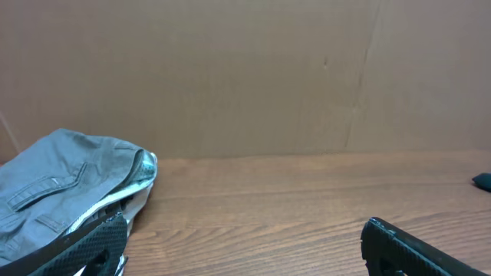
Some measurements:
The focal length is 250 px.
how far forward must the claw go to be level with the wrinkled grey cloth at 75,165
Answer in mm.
Roughly 283 mm.
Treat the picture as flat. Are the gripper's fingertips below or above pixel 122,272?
In the picture, the gripper's fingertips are above pixel 122,272.
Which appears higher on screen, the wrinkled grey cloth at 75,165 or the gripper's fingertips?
In the photo, the wrinkled grey cloth at 75,165 appears higher than the gripper's fingertips.
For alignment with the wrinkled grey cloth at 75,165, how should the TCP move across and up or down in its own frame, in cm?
Move the gripper 28.9 cm left and 15.1 cm down.
